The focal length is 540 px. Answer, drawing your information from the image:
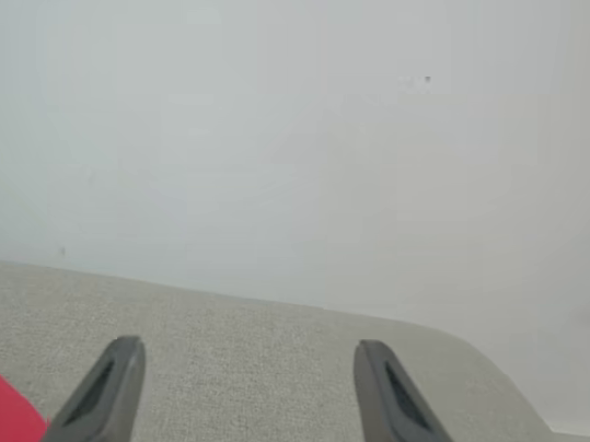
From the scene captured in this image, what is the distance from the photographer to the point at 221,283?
2.294 ft

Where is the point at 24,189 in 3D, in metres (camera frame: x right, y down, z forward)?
(-0.324, -0.038, 0.628)

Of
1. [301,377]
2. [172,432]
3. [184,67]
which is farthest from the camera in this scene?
[184,67]

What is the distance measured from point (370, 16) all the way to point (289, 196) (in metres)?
0.214

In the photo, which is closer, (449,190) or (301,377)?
(301,377)

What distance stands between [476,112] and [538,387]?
0.452m

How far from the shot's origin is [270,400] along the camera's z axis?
1.051 feet

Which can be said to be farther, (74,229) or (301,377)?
(74,229)

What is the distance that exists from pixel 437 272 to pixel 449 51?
0.274m

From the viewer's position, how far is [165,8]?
1.885 feet

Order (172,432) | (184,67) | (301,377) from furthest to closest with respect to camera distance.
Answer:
(184,67), (301,377), (172,432)

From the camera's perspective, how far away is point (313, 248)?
0.694 m

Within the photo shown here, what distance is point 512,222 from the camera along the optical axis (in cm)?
70.0

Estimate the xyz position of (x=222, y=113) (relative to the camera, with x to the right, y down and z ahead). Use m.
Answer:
(-0.083, -0.121, 0.619)

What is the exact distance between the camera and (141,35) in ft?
1.907

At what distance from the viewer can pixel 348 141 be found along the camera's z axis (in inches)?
25.38

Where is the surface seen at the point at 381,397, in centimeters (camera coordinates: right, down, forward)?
(1.4, 2.9, 8.8)

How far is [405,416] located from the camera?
8.5 cm

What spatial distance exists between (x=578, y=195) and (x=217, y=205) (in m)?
0.443

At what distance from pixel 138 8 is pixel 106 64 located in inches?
2.66

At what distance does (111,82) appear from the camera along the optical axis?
1.952 ft

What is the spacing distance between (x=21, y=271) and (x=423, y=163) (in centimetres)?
45.9
